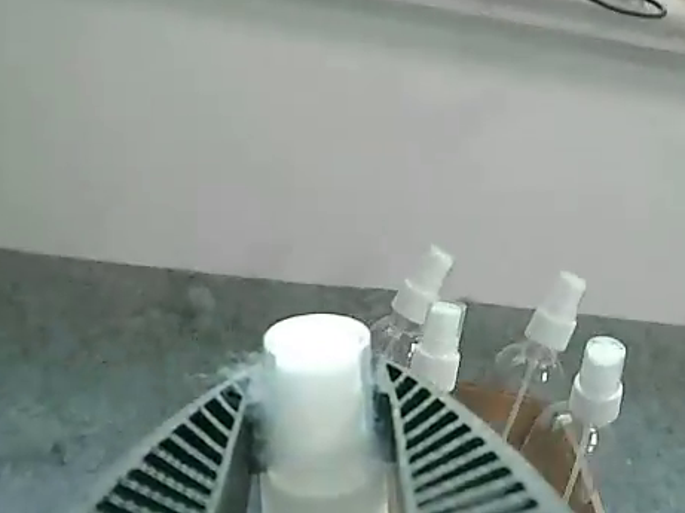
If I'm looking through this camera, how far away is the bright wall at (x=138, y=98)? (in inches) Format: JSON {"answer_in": 18.1}
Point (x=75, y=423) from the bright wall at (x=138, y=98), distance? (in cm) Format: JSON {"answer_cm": 22.0}
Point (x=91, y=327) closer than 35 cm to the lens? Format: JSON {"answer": false}
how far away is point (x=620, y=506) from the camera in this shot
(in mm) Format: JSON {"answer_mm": 415}
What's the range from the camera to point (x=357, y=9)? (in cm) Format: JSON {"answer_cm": 44.1}
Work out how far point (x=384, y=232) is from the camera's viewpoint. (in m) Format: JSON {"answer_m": 0.541}
